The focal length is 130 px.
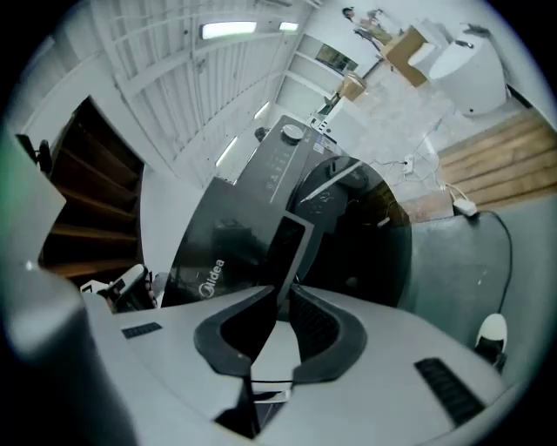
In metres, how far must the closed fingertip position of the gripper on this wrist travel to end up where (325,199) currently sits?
0.246

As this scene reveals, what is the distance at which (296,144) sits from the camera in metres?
0.355

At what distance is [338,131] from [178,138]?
3.121m

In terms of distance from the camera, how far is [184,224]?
1474mm

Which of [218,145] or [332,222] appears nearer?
[332,222]

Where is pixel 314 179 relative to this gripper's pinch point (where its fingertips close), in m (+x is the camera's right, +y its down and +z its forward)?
(0.086, -0.156, 0.194)

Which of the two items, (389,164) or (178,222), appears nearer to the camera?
(389,164)

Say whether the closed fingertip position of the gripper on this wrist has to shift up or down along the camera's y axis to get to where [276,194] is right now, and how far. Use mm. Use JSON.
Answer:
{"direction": "up", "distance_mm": 118}

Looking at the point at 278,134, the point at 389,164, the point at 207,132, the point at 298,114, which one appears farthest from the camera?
the point at 298,114

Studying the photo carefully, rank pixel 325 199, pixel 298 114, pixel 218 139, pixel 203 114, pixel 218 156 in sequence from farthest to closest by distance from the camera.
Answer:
1. pixel 298 114
2. pixel 218 156
3. pixel 218 139
4. pixel 203 114
5. pixel 325 199

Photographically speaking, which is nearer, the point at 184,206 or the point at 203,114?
the point at 184,206

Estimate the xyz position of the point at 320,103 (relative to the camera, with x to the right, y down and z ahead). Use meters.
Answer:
(1.479, -4.518, 3.882)

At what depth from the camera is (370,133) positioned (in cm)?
176.9

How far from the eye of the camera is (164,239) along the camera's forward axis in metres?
1.320

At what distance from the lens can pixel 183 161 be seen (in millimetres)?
2287

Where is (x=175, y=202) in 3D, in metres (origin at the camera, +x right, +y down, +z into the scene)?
(-1.427, -0.267, 1.483)

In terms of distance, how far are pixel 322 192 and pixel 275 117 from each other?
21.894 ft

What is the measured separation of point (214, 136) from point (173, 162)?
144.9 centimetres

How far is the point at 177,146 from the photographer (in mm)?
1870

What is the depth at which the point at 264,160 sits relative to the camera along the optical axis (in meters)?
0.313

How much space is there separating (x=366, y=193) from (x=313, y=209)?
8.15 inches

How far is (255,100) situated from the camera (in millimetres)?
3571

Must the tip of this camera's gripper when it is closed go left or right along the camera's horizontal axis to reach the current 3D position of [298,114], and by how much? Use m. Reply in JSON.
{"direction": "right", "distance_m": 0.751}

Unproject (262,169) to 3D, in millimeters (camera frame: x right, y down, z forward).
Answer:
(-47, -129, 307)

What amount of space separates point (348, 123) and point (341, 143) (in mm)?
529

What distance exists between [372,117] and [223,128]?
3639 millimetres

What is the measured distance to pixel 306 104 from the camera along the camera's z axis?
13.656 feet
